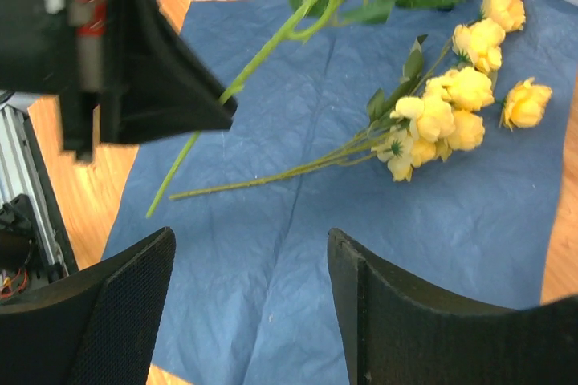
Relative to the gripper, the yellow flower at pixel x=529, y=96 is on the right.
The remaining forward travel before the fingers are even with the yellow flower at pixel x=529, y=96 is 21 cm.
